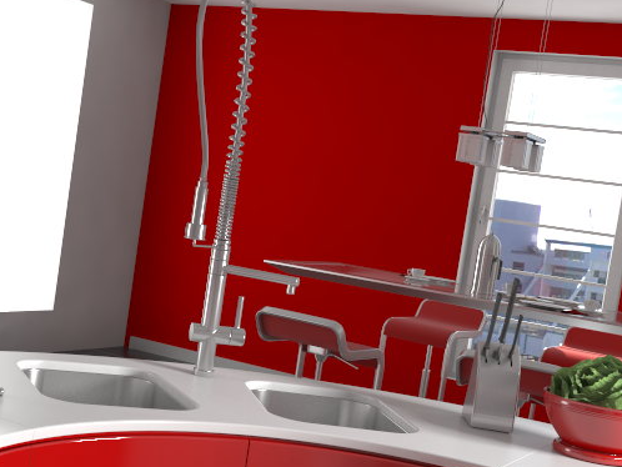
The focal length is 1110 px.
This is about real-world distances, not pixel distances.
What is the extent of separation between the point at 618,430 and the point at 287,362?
5.61m

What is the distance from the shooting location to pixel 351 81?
758 cm

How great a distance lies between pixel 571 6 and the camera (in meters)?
6.53

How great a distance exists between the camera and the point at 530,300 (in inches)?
193

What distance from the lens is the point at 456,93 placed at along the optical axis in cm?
725

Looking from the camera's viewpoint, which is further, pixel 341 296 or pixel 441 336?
pixel 341 296

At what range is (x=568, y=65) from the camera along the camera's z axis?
23.2 ft

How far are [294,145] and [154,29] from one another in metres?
1.40

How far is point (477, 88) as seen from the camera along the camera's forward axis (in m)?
7.19

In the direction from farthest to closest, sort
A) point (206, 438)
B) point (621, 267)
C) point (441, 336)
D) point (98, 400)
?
point (621, 267)
point (441, 336)
point (98, 400)
point (206, 438)

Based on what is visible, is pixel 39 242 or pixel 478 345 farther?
pixel 39 242

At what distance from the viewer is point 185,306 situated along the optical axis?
8.10 m

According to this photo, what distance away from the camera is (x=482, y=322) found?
6.09m

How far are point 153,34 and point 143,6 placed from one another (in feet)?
0.77

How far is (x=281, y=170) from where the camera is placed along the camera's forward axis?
7790 mm

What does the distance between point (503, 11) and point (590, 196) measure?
124cm

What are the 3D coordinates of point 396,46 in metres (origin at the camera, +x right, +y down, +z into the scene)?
(0.56, -1.23, 7.45)

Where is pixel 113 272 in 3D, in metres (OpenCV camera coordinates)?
(-1.46, 0.29, 8.08)

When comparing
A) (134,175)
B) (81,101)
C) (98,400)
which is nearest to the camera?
(98,400)

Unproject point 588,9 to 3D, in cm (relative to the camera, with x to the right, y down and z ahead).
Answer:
(157, -127, 654)

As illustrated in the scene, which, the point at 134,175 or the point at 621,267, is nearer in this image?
the point at 621,267

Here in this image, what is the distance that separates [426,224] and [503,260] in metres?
0.54

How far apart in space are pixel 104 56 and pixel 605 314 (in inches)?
163
